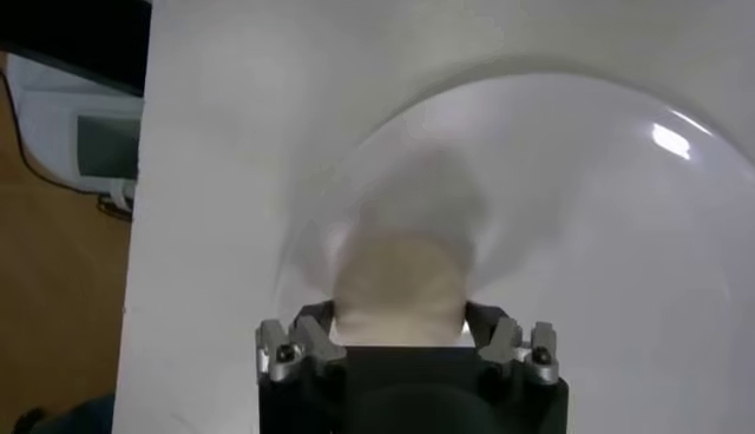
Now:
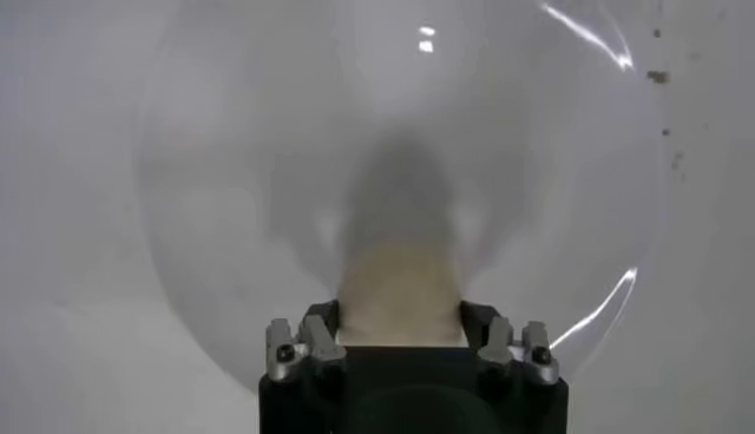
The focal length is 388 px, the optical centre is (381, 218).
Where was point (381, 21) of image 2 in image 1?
[525, 184]
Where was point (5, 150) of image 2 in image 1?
[156, 269]
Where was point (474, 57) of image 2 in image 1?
[618, 227]
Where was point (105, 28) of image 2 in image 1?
[257, 165]
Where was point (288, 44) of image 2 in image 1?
[429, 199]
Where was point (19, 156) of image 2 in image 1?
[167, 276]
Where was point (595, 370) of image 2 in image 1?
out of view
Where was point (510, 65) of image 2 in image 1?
[655, 239]
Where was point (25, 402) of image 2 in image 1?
out of view
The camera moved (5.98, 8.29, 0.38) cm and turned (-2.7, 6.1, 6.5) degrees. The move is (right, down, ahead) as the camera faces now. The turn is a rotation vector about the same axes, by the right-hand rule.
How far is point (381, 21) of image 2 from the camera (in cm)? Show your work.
In image 1: (525, 184)
Lens distortion: small
Without the rotation = (525, 184) rotated by (2.7, -6.1, -6.5) degrees = (475, 154)
Parallax in y = 154 − 21 = 133 px
Pixels from centre = 154 − 218 = -64 px
Depth = (focal length × move down − pixels from centre × move ahead) ÷ parallax = (388 × 8.29 − (-64) × 0.38) ÷ 133 = (3216.52 − (-24.32)) ÷ 133 = 3240.84 ÷ 133 = 24.4 cm
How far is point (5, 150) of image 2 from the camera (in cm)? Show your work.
In image 1: (156, 269)
Lens distortion: small
Without the rotation = (156, 269) rotated by (2.7, -6.1, -6.5) degrees = (106, 283)
Parallax in y = 283 − 150 = 133 px
Pixels from centre = 283 − 218 = 65 px
Depth = (focal length × move down − pixels from centre × move ahead) ÷ parallax = (388 × 8.29 − 65 × 0.38) ÷ 133 = (3216.52 − 24.7) ÷ 133 = 3191.82 ÷ 133 = 24.0 cm
